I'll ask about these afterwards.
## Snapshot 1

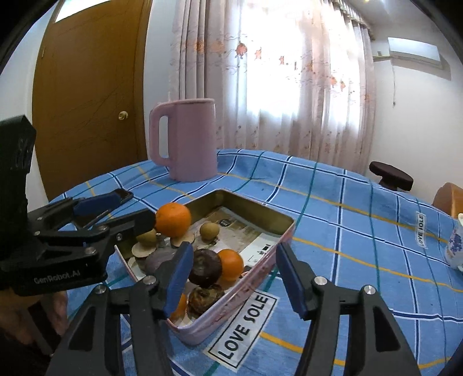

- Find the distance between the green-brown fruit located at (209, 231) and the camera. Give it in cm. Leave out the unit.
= 24.7
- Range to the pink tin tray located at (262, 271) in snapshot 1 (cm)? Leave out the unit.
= 17.7
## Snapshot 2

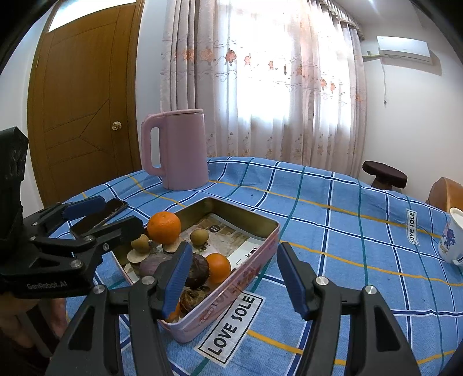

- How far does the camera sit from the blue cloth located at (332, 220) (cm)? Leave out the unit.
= 32.3
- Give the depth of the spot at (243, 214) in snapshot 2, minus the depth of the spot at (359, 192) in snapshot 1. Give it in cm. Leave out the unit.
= -4.9
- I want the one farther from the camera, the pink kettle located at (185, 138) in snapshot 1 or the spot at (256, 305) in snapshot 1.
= pink kettle located at (185, 138) in snapshot 1
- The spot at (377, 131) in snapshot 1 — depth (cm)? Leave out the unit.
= 166.3
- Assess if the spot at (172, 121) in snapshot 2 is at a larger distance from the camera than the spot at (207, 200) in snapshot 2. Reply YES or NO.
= YES
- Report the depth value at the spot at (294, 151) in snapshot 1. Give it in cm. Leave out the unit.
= 138.2
